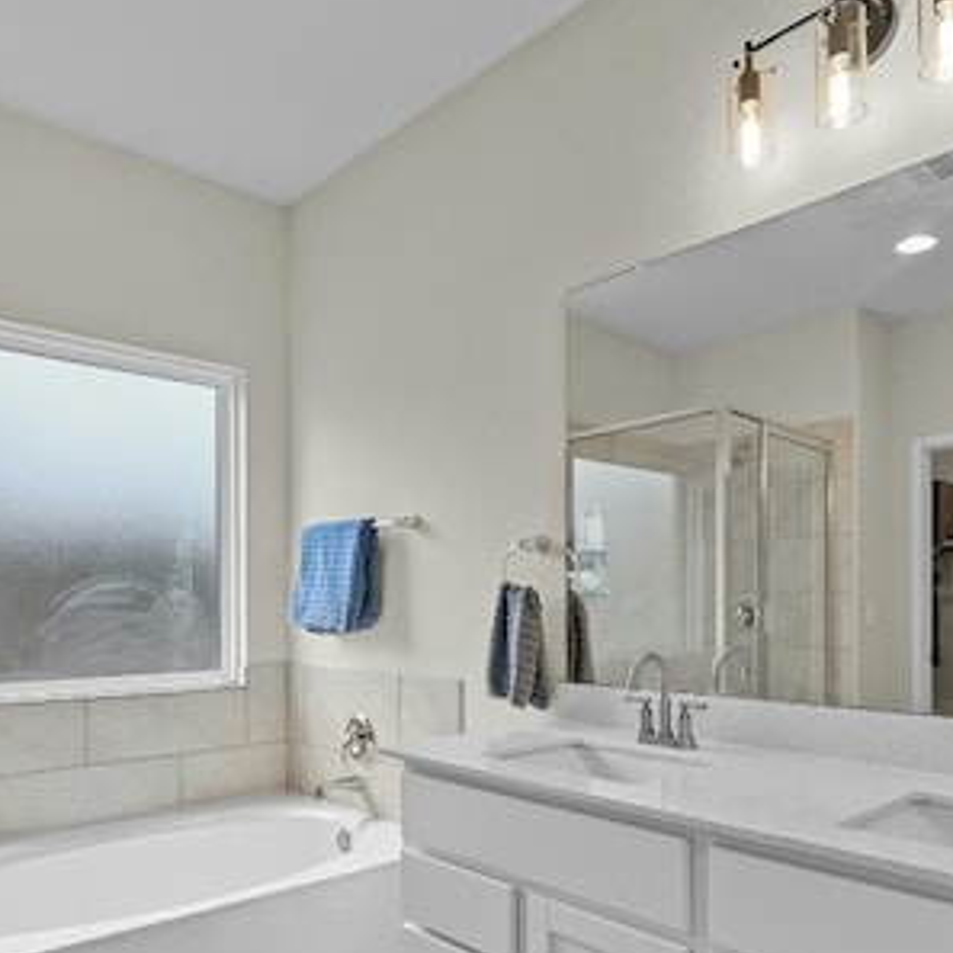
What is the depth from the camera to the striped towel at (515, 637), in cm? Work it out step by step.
Edge pixels: (521, 583), (520, 709)
Physical span across the line of sight ≈ 32.6 cm
Apparent span = √((521 − 520)² + (709 − 583)²) = 126 px
Focal length ≈ 890 px
Distance from the camera = focal length × physical span ÷ apparent span = 890 × 32.6 ÷ 126 = 230.3 cm
